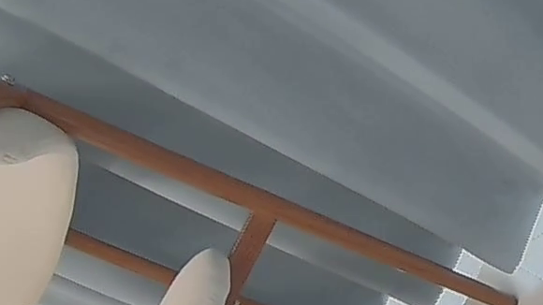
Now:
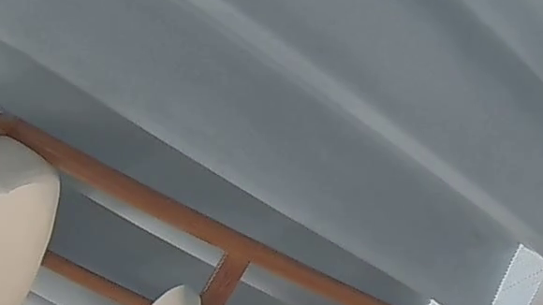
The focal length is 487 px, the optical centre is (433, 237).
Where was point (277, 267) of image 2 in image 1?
[305, 223]
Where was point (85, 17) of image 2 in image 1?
out of view
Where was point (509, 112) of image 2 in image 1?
[534, 48]
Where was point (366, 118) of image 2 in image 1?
[388, 60]
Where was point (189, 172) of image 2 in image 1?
[208, 134]
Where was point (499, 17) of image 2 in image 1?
out of view
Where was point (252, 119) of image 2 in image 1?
[269, 73]
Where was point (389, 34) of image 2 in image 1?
out of view
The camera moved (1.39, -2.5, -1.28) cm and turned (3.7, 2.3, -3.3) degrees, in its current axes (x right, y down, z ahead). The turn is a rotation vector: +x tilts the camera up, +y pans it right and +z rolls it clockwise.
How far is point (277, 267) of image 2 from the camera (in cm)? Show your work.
Same point in image 1: (305, 223)
Lens distortion: small
With the camera's turn undone = (305, 223) rotated by (-3.7, -2.3, 3.3) degrees = (284, 246)
Disparity in y = 246 − 267 = -21 px
Pixels from centre = 246 − 237 = 9 px
Depth = (focal length × move down − pixels from centre × move ahead) ÷ disparity = (487 × (-2.5) − 9 × (-1.28)) ÷ (-21) = (-1217.5 − (-11.52)) ÷ (-21) = -1205.98 ÷ (-21) = 57.4 cm
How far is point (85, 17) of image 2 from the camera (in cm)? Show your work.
Same point in image 1: out of view, so can't triangulate
Depth ≈ 41.6 cm
